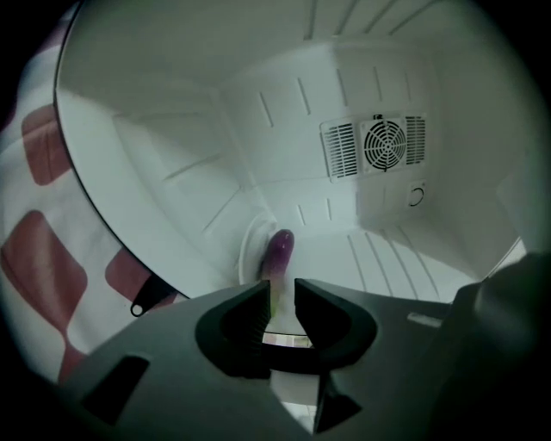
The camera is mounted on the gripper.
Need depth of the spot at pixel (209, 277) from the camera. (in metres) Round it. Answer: 0.12
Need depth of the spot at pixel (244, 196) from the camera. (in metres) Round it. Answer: 0.22
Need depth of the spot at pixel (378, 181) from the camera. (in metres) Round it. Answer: 0.22
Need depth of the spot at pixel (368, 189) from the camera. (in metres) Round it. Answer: 0.23
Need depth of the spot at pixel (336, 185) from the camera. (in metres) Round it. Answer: 0.24
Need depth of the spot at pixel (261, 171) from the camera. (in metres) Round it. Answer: 0.24
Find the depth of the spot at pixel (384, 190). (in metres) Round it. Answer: 0.22
